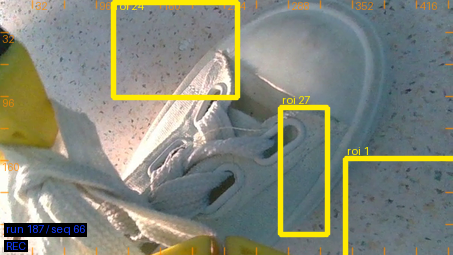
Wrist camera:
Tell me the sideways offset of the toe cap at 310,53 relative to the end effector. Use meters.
0.038 m to the right
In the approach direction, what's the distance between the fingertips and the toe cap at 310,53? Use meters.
0.056 m
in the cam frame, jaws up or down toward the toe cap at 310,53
Up
